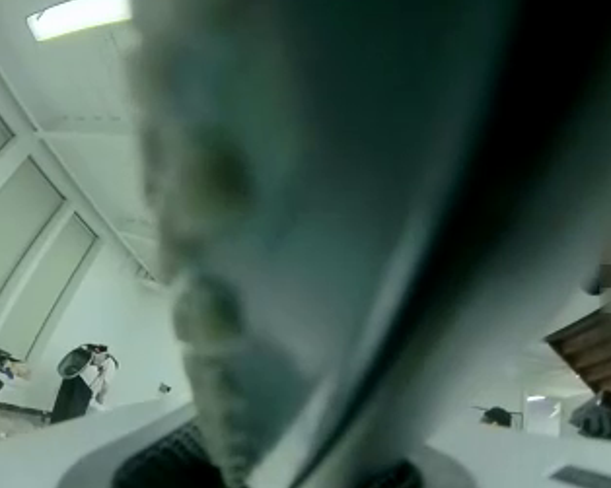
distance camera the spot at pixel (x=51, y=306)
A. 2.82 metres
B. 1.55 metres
A.
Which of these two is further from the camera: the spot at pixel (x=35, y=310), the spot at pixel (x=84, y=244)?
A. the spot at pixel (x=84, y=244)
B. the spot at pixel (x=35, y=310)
A.
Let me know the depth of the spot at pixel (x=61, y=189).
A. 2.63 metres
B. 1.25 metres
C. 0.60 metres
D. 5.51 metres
A.
